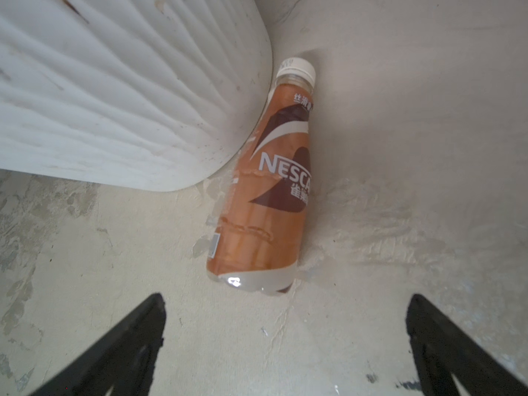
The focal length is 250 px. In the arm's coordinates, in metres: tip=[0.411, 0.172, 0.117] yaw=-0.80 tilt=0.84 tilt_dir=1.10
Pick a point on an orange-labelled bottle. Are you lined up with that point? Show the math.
Orange-labelled bottle: pixel (252, 260)
Where the gripper would land if lowered vertically: (330, 288)
Gap right in the picture ≈ -0.031 m
Gap up in the picture ≈ 0.019 m
Picture right, in the arm's axes = (cos(yaw), sin(yaw)) = (cos(-0.80), sin(-0.80)) = (0.697, -0.717)
Picture up, in the arm's axes = (-sin(yaw), cos(yaw)) = (0.717, 0.697)
Move = gap right × picture right + gap up × picture up = -0.031 × (0.697, -0.717) + 0.019 × (0.717, 0.697) = (-0.008, 0.035) m
New position = tip + move = (0.411, 0.172) + (-0.008, 0.035) = (0.403, 0.207) m
Length of the move = √((-0.008)² + 0.035²) = 0.036 m
Lined up (within 0.02 m)? 0.036 ≥ 0.02, so no
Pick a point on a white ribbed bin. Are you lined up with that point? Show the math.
White ribbed bin: pixel (104, 64)
Where the gripper would land if lowered vertically: (330, 288)
Gap right in the picture ≈ -0.067 m
Gap up in the picture ≈ 0.094 m
Picture right, in the arm's axes = (cos(yaw), sin(yaw)) = (cos(-0.80), sin(-0.80)) = (0.697, -0.717)
Picture up, in the arm's axes = (-sin(yaw), cos(yaw)) = (0.717, 0.697)
Move = gap right × picture right + gap up × picture up = -0.067 × (0.697, -0.717) + 0.094 × (0.717, 0.697) = (0.021, 0.114) m
New position = tip + move = (0.411, 0.172) + (0.021, 0.114) = (0.432, 0.286) m
Length of the move = √(0.021² + 0.114²) = 0.116 m
Lined up (within 0.02 m)? 0.116 ≥ 0.02, so no
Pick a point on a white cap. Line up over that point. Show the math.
White cap: pixel (294, 66)
Where the gripper would land if lowered vertically: (330, 288)
Gap right in the picture ≈ -0.011 m
Gap up in the picture ≈ 0.155 m
Picture right, in the arm's axes = (cos(yaw), sin(yaw)) = (cos(-0.80), sin(-0.80)) = (0.697, -0.717)
Picture up, in the arm's axes = (-sin(yaw), cos(yaw)) = (0.717, 0.697)
Move = gap right × picture right + gap up × picture up = -0.011 × (0.697, -0.717) + 0.155 × (0.717, 0.697) = (0.103, 0.116) m
New position = tip + move = (0.411, 0.172) + (0.103, 0.116) = (0.514, 0.288) m
Length of the move = √(0.103² + 0.116²) = 0.155 m
Lined up before the move (within 0.02 m)? 0.155 ≥ 0.02, so no
